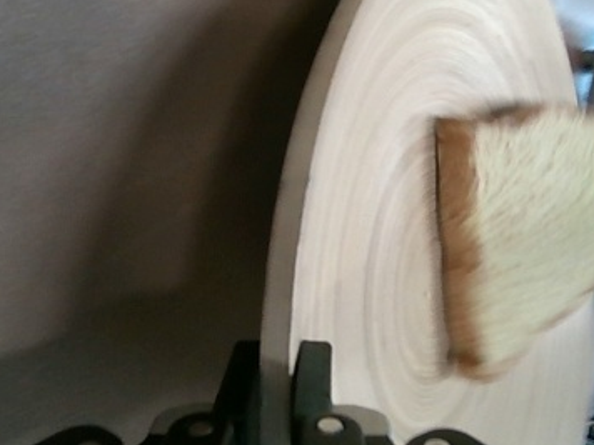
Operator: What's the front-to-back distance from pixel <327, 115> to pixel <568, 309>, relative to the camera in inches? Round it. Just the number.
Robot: 8
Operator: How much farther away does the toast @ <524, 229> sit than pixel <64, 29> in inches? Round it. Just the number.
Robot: 7
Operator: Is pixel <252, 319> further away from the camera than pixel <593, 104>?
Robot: no
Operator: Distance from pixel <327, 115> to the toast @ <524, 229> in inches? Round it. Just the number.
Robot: 7
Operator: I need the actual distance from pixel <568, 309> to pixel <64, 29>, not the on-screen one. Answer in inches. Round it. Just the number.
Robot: 13
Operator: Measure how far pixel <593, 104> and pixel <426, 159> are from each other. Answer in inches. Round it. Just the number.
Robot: 13
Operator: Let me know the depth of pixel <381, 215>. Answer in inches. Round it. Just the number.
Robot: 9
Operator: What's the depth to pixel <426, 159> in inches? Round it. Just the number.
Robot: 10
